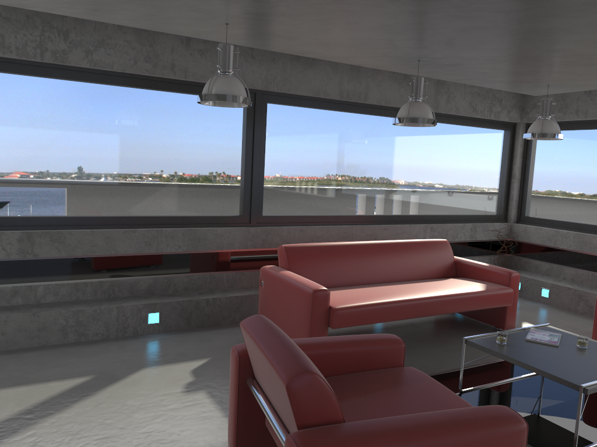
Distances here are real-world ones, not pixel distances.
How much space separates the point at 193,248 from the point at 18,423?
8.13 ft

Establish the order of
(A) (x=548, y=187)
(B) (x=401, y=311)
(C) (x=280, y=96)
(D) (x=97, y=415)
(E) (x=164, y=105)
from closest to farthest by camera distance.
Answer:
(D) (x=97, y=415)
(B) (x=401, y=311)
(E) (x=164, y=105)
(C) (x=280, y=96)
(A) (x=548, y=187)

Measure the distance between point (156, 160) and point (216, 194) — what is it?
2.38 ft

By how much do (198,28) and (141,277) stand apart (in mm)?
2521

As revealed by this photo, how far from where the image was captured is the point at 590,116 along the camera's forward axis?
671 centimetres

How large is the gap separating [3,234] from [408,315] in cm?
364

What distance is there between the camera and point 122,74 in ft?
16.1

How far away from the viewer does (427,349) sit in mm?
4888

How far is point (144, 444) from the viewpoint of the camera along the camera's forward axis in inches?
119

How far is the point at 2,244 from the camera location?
4.52m

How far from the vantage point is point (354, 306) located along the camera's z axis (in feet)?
14.4

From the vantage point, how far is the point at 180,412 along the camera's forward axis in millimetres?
3424

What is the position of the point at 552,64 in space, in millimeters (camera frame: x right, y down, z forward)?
(2186, -1368, 4452)

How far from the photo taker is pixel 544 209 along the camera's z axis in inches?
295

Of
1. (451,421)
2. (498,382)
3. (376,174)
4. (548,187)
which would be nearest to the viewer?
(451,421)

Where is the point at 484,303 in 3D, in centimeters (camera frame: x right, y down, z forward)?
(185, 80, 515)

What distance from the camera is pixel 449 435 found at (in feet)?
6.65

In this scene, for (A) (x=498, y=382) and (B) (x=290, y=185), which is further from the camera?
(B) (x=290, y=185)

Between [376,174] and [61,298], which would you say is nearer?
[61,298]

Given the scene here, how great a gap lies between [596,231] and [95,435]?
6421 mm

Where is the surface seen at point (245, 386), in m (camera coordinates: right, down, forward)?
(-0.28, 0.87, 2.77)

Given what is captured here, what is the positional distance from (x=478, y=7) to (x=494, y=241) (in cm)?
520

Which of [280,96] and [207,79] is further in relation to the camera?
[280,96]
